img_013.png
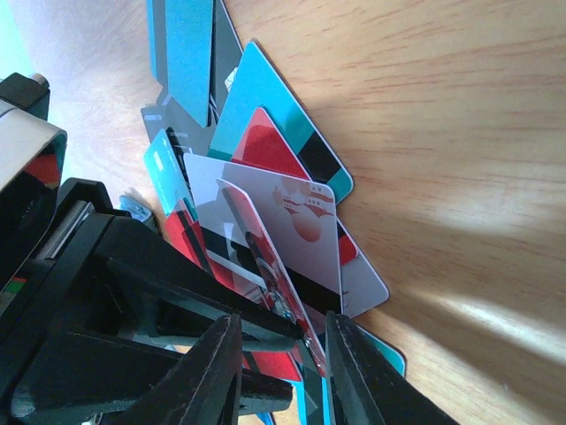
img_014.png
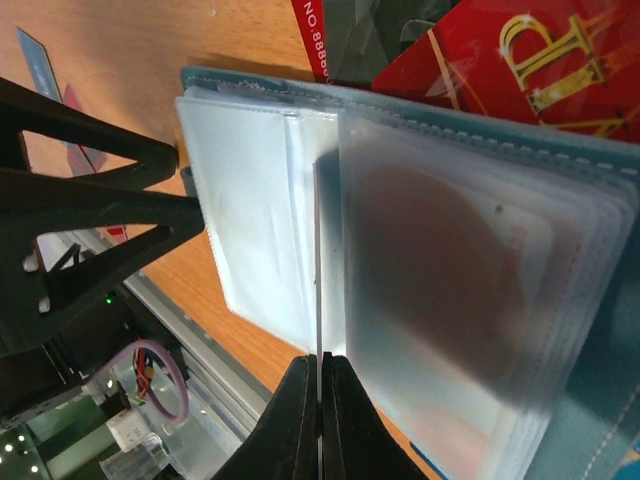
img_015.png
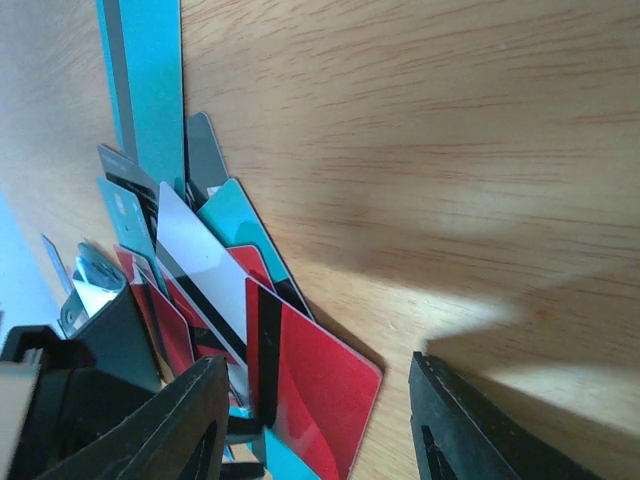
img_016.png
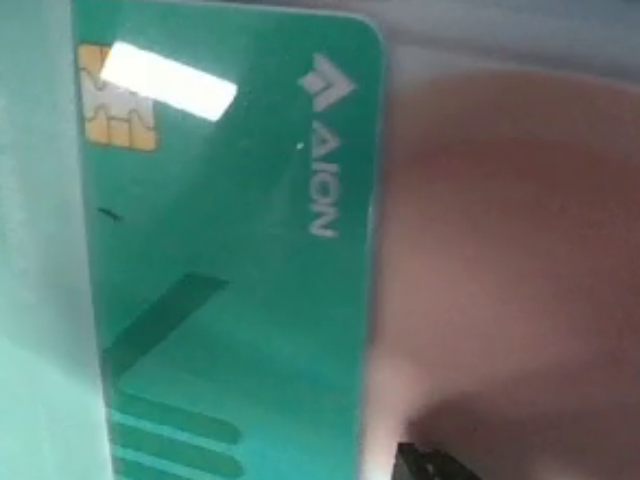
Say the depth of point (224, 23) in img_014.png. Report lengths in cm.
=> The estimated depth of point (224, 23) in img_014.png from the camera is 12.4 cm.
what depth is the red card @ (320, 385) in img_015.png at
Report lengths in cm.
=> From the lens, the red card @ (320, 385) in img_015.png is about 12.9 cm away.
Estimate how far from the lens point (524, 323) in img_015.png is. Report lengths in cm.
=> The estimated depth of point (524, 323) in img_015.png from the camera is 7.3 cm.
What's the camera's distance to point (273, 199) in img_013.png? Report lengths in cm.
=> The camera is separated from point (273, 199) in img_013.png by 11.7 cm.
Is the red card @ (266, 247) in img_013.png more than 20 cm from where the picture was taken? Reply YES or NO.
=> NO
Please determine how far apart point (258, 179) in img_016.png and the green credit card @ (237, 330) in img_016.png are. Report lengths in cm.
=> The segment joining point (258, 179) in img_016.png and the green credit card @ (237, 330) in img_016.png has a length of 1.9 cm.
